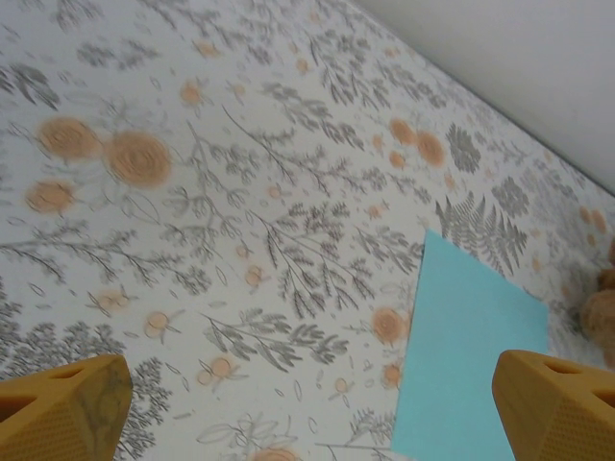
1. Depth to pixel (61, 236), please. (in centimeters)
About 21.0 centimeters
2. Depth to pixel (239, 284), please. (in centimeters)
About 25.5 centimeters
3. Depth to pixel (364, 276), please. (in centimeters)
About 31.0 centimeters
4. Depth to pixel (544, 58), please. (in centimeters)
About 48.7 centimeters
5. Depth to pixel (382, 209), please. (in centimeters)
About 34.3 centimeters
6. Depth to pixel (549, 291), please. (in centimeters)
About 44.2 centimeters
